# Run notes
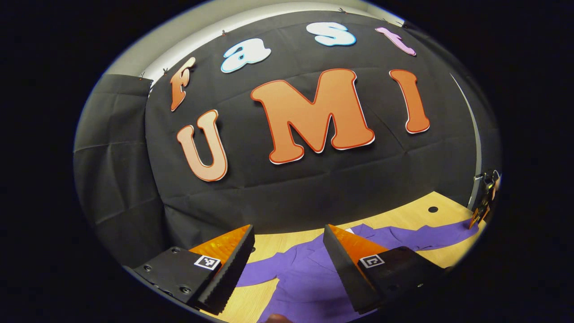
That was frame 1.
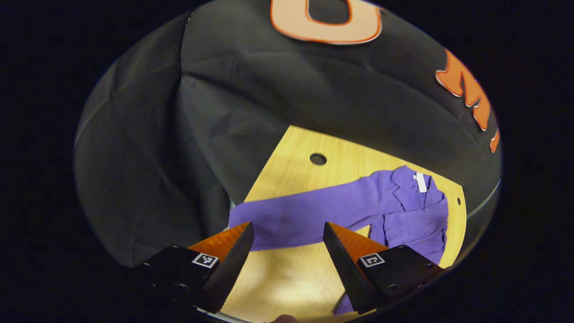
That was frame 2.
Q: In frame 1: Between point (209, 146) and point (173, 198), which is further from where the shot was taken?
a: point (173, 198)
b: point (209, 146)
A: a
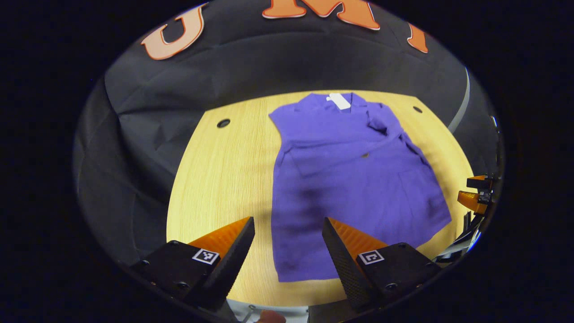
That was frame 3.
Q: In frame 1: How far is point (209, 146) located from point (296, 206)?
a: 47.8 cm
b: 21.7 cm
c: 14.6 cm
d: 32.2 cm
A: a
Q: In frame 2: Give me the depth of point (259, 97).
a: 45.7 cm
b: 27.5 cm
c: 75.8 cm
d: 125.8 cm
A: a
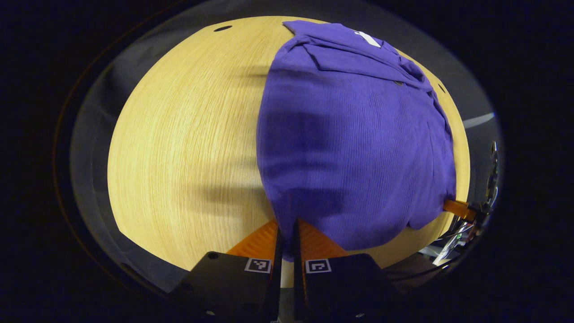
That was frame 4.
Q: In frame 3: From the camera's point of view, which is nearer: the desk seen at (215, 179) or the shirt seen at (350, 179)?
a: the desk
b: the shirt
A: b
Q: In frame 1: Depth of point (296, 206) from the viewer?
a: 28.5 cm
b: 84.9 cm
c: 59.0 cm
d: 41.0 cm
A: c
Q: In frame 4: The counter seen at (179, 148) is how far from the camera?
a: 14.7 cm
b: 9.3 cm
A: a
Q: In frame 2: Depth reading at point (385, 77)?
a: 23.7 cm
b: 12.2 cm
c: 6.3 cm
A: a
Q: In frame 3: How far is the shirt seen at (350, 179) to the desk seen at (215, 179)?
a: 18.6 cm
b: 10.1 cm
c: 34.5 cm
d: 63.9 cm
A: c
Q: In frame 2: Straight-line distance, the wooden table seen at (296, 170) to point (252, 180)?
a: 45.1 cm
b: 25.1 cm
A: a
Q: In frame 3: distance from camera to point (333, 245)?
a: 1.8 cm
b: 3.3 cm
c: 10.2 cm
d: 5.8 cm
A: c
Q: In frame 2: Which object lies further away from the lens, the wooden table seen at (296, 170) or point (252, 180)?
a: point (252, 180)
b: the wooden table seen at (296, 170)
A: a
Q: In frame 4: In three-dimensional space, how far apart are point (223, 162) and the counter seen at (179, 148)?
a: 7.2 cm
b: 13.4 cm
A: a
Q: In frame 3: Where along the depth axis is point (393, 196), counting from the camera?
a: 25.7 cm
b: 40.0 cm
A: a
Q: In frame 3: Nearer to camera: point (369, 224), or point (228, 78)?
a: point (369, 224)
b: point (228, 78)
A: a
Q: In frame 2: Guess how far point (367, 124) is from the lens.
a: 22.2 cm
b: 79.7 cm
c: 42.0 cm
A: c
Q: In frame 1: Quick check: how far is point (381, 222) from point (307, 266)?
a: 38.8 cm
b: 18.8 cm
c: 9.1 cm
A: a
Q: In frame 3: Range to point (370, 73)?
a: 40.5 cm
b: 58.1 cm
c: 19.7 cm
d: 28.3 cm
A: a
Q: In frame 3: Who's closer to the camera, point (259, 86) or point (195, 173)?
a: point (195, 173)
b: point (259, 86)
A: a
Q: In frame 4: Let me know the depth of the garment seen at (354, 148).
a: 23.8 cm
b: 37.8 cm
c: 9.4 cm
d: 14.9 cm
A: d
